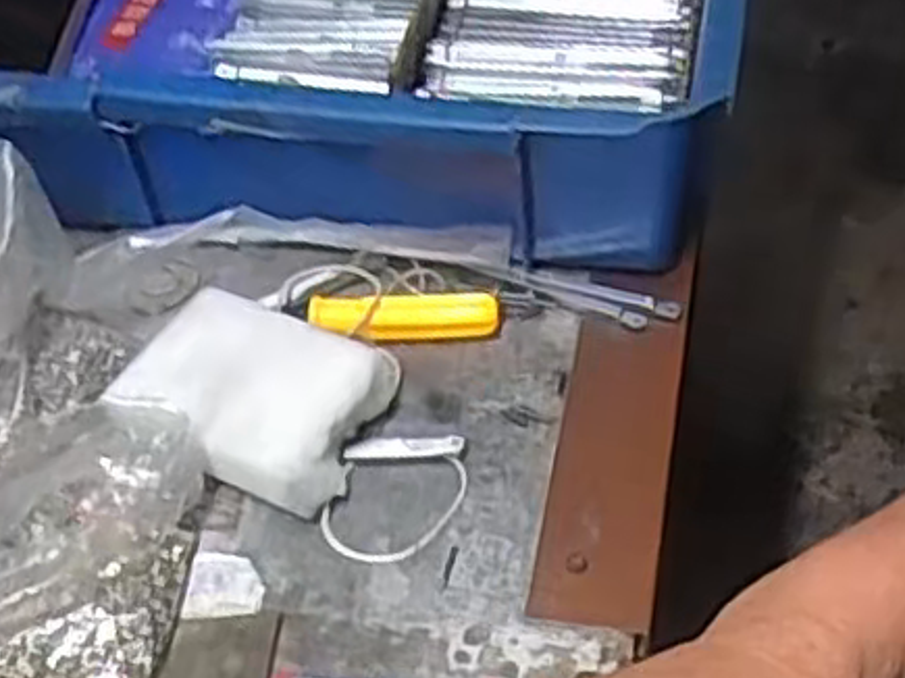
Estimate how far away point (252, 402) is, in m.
0.422
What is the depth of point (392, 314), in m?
0.457
